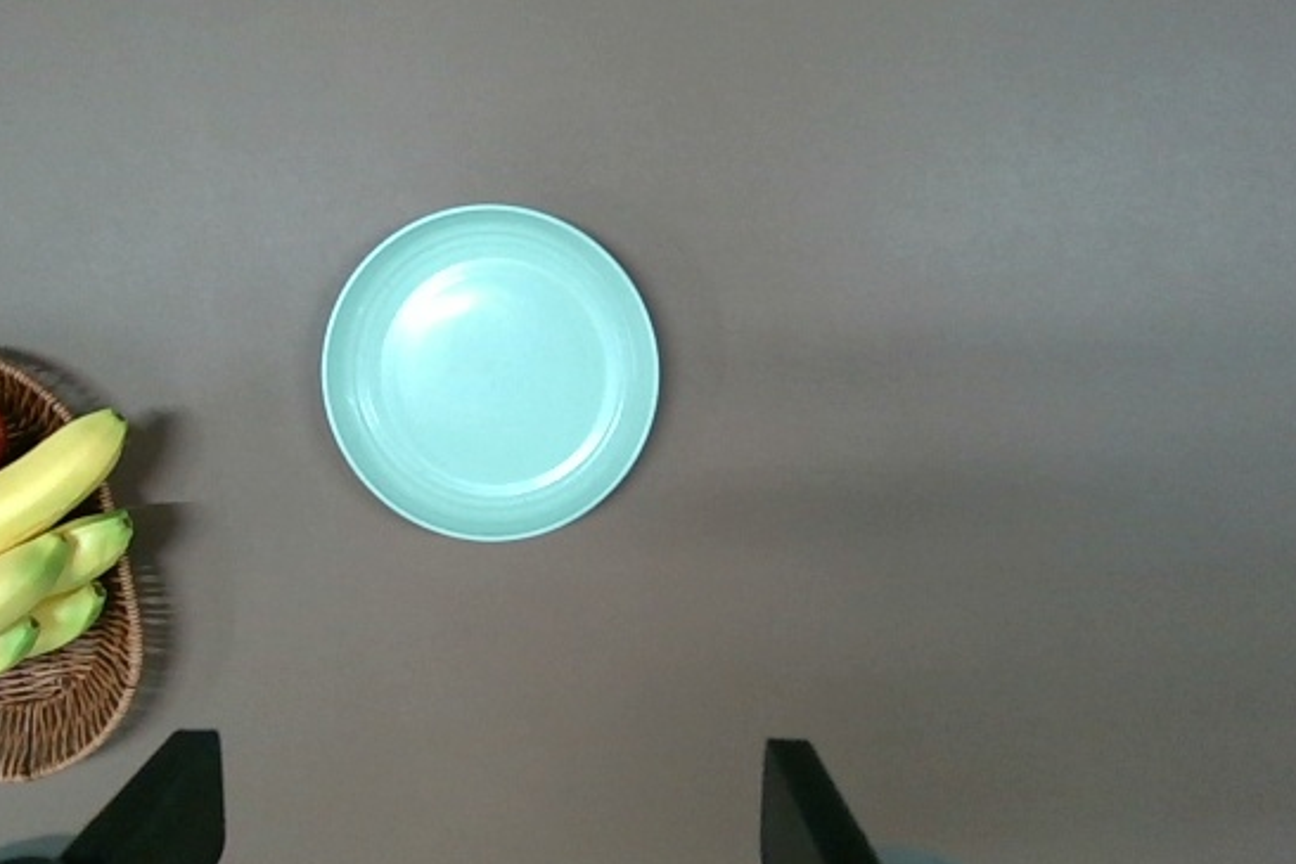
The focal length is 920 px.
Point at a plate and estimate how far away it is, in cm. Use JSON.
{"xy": [489, 339], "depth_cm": 55.9}
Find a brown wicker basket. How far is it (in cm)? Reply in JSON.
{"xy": [41, 716], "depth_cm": 59.5}
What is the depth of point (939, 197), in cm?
54.5
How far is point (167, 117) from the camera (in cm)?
54.3
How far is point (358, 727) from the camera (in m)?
0.61
